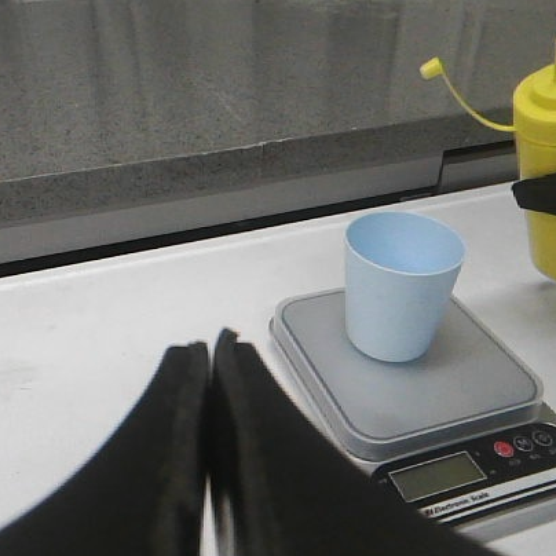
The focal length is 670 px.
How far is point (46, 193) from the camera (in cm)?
57.6
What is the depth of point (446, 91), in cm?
73.2
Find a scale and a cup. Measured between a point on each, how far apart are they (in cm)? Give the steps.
Scale: at (450, 428), depth ≈ 41.6 cm
Cup: at (405, 256), depth ≈ 46.7 cm
Gap across the image ≈ 10.4 cm
Depth gap = 46.7 - 41.6 = 5.1 cm
Distance = sqrt(gap across the image^2 + depth gap^2) = sqrt(10.4^2 + 5.1^2) = 11.6 cm
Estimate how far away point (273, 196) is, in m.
0.672
